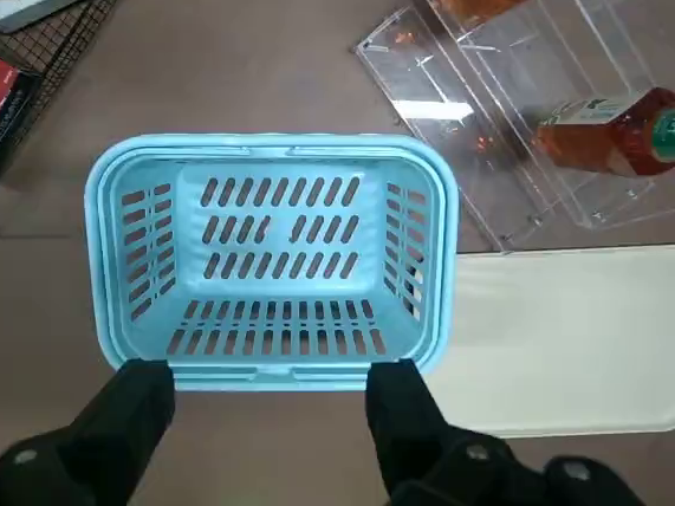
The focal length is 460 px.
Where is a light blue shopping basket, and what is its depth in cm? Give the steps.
Pixel: (274, 150)
Edges: (89, 263), (455, 263)
Apparent span = 455 − 89 = 366 px
True span ≈ 32.1 cm
Depth = focal length × true span / apparent span = 460 × 32.1 / 366 = 40.3 cm
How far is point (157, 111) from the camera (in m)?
0.550
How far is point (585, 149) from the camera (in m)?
0.402
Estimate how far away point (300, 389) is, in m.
0.420
